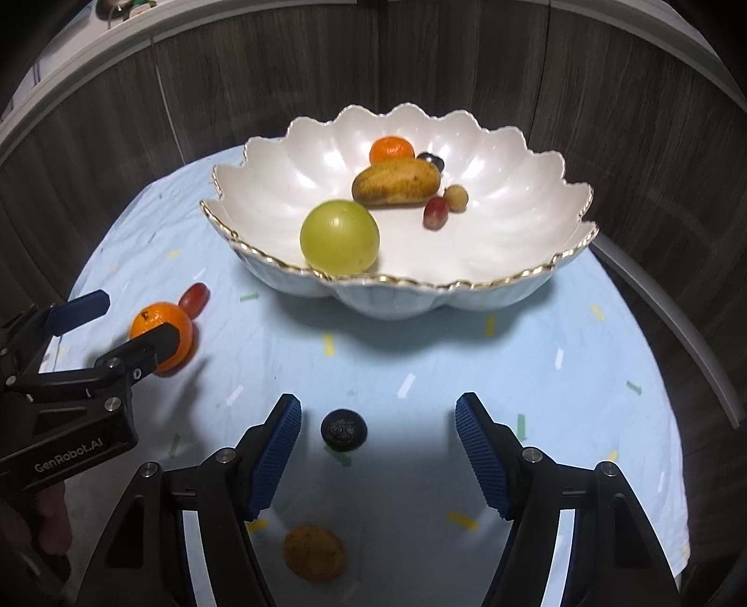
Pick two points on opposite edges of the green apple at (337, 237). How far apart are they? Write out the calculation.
True span ≈ 4.6 cm
Endpoints: (299, 241), (379, 234)
Apparent span = √((379 - 299)² + (241 - 234)²) = 80 px
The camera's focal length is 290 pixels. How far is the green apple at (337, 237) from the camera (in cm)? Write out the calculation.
Distance from the camera = focal length · true span / apparent span = 290 · 4.6 / 80 = 16.7 cm
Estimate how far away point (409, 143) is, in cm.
24.4
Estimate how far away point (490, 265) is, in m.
0.183
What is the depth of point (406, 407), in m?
0.140
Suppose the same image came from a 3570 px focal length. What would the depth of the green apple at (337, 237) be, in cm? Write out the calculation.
Distance from the camera = focal length · true span / apparent span = 3570 · 4.6 / 80 = 205.3 cm
